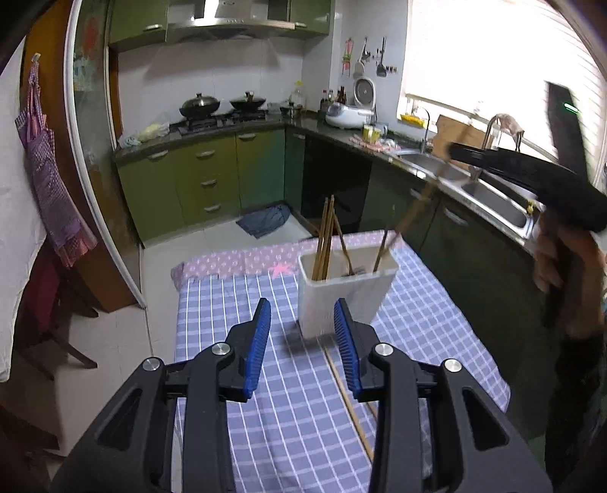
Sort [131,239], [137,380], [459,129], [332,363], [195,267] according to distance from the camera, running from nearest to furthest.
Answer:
[137,380], [332,363], [195,267], [459,129], [131,239]

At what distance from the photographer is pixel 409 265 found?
1.825 ft

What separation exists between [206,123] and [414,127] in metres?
1.48

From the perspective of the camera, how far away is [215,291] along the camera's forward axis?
46.6 centimetres

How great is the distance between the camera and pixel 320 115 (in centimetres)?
171.3

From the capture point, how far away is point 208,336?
0.38 meters

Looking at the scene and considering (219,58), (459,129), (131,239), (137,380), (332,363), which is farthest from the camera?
(219,58)

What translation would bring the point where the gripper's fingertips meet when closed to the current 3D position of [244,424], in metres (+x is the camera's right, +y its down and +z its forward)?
(-0.085, 0.227, 0.138)

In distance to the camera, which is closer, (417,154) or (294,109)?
(417,154)

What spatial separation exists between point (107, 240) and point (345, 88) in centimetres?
200.6

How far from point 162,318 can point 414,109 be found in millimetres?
2122

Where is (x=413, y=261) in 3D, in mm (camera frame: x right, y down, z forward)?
(295, 35, 568)

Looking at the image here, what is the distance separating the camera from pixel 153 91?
130.0 centimetres

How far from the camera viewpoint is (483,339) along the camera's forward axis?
0.74m

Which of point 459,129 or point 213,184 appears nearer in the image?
point 459,129

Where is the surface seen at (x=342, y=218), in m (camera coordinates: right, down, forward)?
(0.258, -0.190, 1.444)

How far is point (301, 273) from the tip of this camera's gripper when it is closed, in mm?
175

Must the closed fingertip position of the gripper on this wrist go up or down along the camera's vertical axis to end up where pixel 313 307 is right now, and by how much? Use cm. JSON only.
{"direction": "down", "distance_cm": 4.9}

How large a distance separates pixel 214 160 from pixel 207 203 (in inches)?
13.65

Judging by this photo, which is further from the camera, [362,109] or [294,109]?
[294,109]

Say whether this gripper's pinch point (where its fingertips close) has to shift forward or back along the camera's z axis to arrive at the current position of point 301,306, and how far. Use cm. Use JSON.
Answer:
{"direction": "forward", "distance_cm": 22.6}

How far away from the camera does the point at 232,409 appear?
0.939ft

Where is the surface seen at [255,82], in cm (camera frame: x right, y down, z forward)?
(-42.9, -153.6, 172.7)

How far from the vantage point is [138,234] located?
1488mm

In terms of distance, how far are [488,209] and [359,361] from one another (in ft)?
3.13

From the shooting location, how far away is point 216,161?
1514 mm

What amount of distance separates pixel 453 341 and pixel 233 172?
1695 mm
